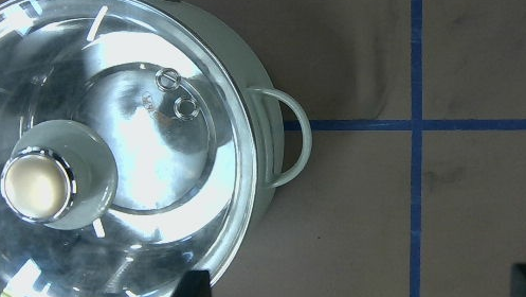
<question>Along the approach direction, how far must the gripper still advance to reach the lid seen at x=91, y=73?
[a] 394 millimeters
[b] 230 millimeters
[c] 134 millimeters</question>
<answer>[b]</answer>
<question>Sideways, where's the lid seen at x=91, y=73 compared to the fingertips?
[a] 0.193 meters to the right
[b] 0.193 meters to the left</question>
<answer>[b]</answer>
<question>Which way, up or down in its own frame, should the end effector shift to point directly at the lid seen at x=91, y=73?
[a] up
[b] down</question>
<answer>[a]</answer>
